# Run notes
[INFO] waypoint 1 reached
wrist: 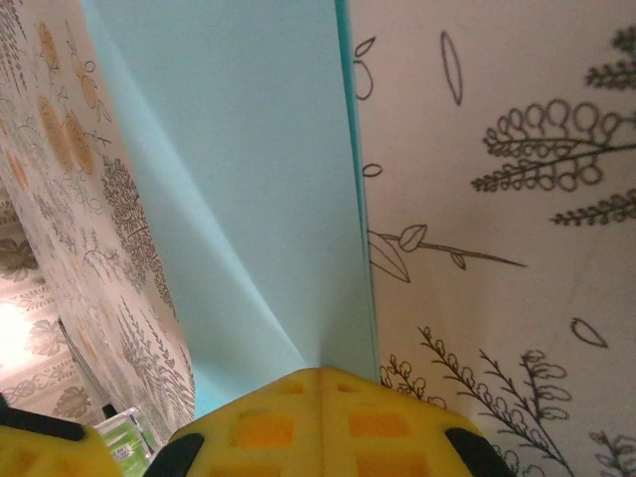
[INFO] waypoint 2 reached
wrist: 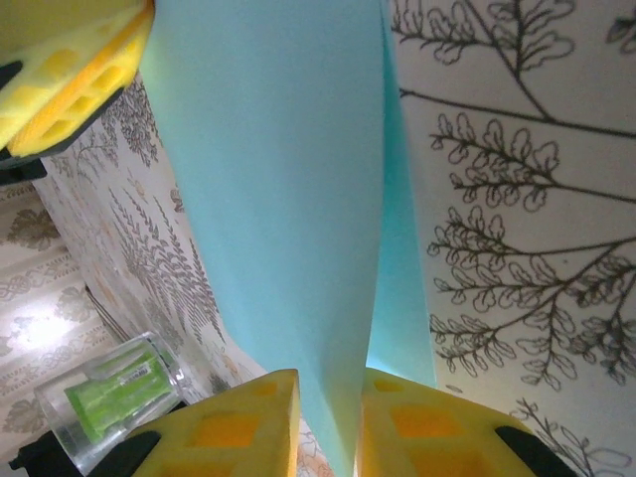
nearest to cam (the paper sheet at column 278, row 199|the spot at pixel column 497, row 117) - the spot at pixel column 497, row 117
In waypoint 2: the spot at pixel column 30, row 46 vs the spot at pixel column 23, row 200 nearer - the spot at pixel column 30, row 46
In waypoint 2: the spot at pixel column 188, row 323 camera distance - 23 centimeters
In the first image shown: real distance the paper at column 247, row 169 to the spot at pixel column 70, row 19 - 10 centimeters
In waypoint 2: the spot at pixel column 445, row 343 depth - 8 centimeters
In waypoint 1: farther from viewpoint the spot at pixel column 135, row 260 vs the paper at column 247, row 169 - the spot at pixel column 135, row 260
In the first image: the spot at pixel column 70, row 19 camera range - 13 centimeters
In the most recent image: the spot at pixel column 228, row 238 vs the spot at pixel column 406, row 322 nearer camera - the spot at pixel column 406, row 322
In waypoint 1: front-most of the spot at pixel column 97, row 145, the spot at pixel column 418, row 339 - the spot at pixel column 418, row 339
